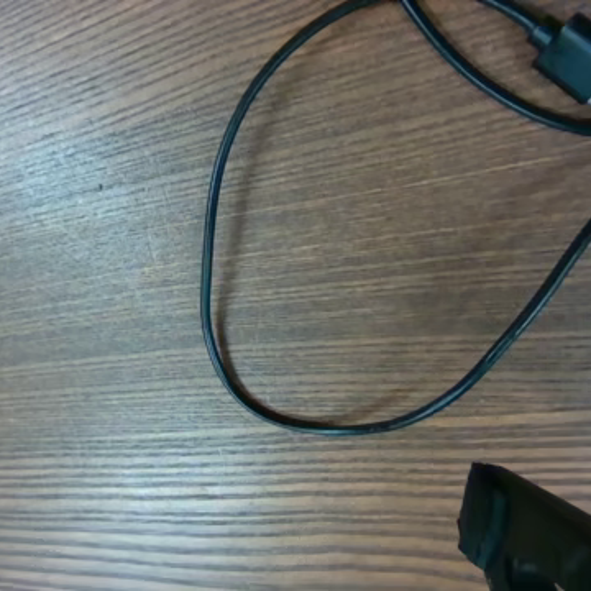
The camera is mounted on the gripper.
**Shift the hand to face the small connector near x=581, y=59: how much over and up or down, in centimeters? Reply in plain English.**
Move the gripper 8.8 cm to the right and 7.0 cm up.

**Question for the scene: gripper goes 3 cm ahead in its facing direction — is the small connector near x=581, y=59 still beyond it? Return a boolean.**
true

